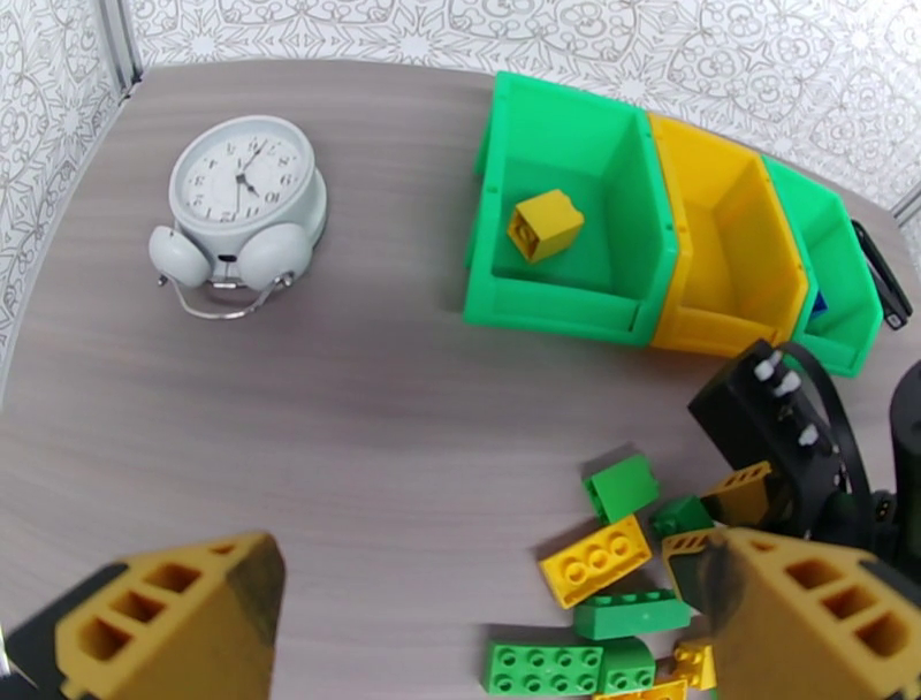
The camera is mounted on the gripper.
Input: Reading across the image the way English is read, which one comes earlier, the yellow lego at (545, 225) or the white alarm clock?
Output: the white alarm clock
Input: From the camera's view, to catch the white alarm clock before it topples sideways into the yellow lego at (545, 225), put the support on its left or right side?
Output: right
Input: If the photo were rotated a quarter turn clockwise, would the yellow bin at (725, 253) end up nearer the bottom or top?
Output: bottom
